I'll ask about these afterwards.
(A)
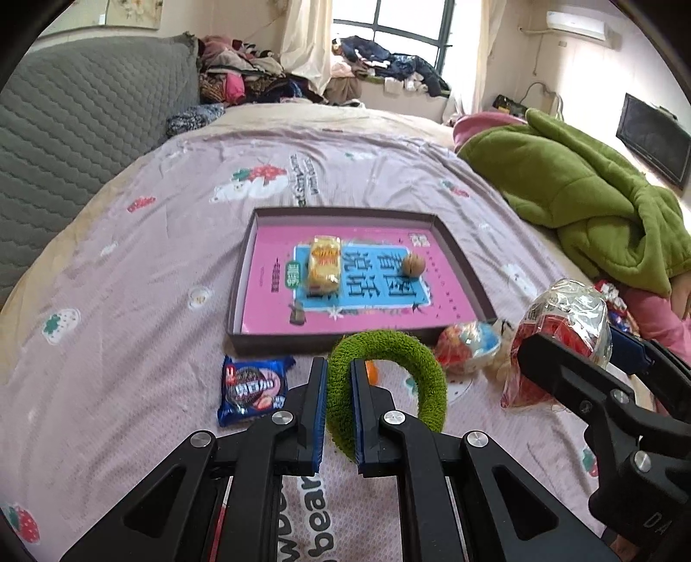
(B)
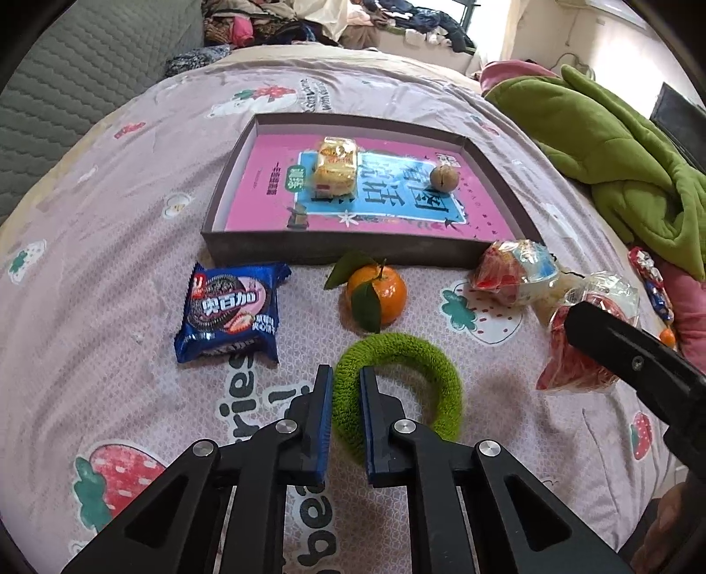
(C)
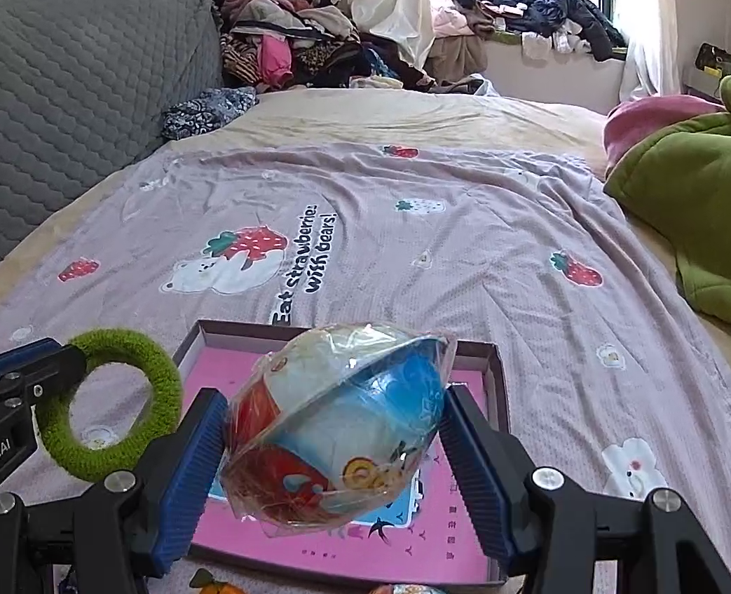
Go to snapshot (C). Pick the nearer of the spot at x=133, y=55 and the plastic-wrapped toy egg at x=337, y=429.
the plastic-wrapped toy egg at x=337, y=429
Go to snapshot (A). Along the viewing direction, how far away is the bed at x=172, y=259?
31.9 cm
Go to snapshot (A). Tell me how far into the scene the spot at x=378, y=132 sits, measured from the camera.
90.2 cm
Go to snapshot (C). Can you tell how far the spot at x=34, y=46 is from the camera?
63.0 cm
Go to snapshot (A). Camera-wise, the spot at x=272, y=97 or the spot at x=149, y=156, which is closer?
the spot at x=149, y=156
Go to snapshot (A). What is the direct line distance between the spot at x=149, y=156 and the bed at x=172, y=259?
59.1 cm
